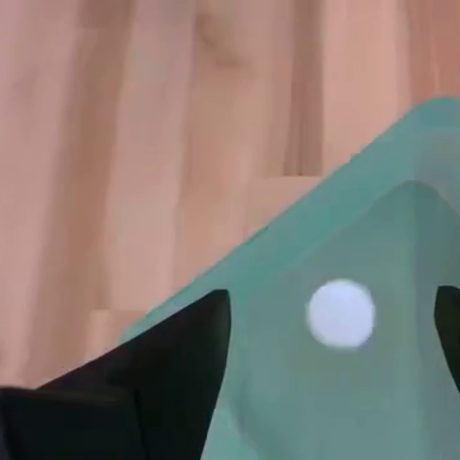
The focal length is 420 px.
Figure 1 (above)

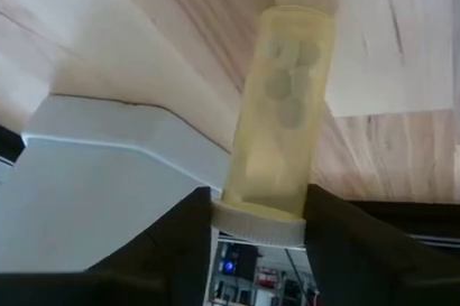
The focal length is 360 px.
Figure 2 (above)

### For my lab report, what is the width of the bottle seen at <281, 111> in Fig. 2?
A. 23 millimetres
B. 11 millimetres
A. 23 millimetres

